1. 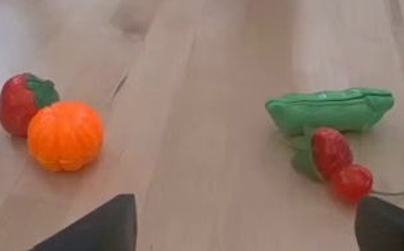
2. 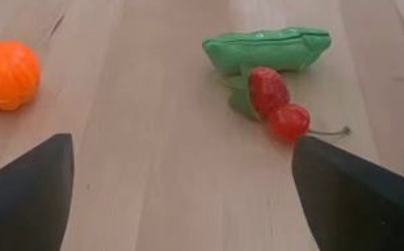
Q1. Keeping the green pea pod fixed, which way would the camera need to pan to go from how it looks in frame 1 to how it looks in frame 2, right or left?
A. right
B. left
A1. A. right

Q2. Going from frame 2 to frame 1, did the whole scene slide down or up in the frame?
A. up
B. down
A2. B. down

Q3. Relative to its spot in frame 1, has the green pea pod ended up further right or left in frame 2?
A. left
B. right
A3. A. left

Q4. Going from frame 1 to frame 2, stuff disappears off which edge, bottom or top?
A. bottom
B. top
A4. B. top

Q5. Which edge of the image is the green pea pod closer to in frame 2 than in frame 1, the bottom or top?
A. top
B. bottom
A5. A. top

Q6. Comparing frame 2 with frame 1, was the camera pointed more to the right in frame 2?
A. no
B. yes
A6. B. yes

